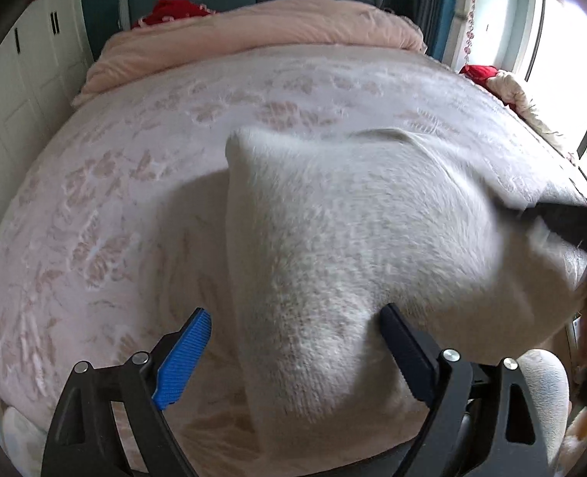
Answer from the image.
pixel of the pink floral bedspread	(101, 192)
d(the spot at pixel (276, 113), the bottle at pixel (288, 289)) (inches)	Not in frame
